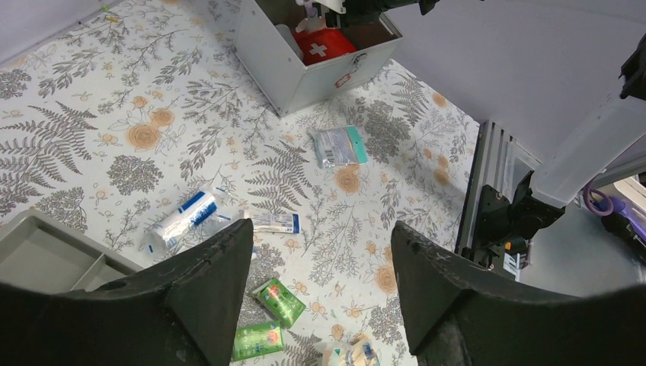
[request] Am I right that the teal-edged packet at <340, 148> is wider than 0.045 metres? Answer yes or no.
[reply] yes
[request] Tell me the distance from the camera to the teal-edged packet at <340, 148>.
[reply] approx. 0.58 metres
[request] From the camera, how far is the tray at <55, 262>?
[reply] approx. 0.35 metres
